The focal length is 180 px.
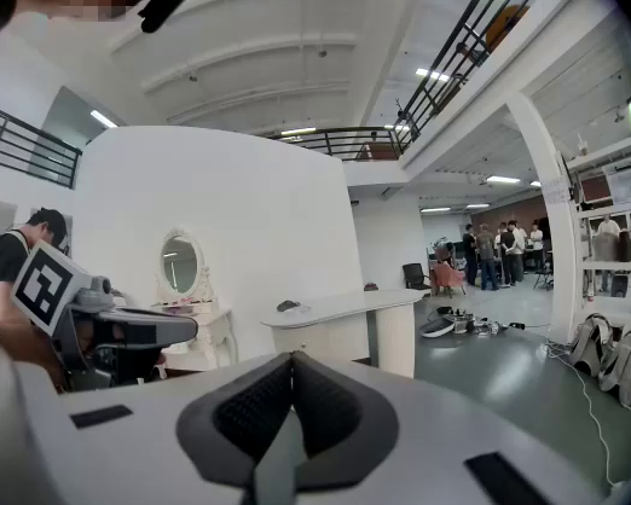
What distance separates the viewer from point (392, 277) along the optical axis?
18.371 feet

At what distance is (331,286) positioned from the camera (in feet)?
6.31

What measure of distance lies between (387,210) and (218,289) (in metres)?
5.41

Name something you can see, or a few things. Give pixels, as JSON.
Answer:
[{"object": "mirror", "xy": [181, 266]}]

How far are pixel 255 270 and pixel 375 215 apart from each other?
15.488ft

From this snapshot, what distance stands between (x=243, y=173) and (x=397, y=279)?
17.416 ft

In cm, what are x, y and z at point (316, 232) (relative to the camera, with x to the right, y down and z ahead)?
(0.8, -21.4, 194.9)

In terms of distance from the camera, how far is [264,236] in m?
1.92

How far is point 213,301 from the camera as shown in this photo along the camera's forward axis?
178.6 centimetres

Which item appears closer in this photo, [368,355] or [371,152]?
[368,355]

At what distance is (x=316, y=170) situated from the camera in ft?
6.55

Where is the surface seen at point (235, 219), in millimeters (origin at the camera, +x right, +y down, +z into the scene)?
(-897, -386, 1918)

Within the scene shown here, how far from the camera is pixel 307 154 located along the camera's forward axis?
6.597 feet

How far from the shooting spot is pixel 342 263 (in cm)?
194.3

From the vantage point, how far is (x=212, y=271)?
6.155 feet

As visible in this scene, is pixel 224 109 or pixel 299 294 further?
pixel 224 109

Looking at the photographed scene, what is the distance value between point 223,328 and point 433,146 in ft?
14.75
